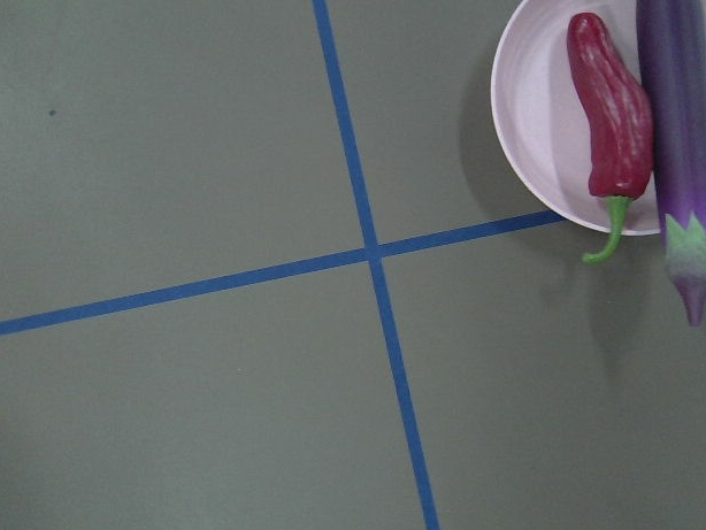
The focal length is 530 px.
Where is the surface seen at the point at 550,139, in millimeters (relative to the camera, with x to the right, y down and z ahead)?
(146, -93, 395)

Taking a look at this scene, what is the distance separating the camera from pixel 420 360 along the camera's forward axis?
40.4 centimetres

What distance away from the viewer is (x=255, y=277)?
16.02 inches

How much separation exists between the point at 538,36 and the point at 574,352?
235mm

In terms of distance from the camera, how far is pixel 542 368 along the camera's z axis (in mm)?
402

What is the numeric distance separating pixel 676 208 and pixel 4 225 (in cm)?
48.3

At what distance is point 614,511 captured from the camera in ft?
1.316

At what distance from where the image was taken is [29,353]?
1.351ft

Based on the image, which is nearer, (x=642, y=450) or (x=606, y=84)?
(x=606, y=84)

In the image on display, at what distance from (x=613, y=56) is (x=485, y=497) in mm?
331

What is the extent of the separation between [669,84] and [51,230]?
45.6 centimetres

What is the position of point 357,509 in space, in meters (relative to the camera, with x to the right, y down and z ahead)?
(0.003, 0.187, 0.406)

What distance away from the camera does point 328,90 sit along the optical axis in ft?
1.326

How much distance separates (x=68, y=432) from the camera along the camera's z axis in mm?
412

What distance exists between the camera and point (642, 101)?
35.6 cm

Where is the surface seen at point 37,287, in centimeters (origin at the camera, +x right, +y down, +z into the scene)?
(-24.2, 1.8, 41.1)

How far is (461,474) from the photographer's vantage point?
404mm

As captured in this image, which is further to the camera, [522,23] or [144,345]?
[144,345]

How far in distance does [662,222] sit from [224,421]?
342 mm

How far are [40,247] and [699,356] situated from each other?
1.665 ft

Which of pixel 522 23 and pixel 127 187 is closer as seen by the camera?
pixel 522 23
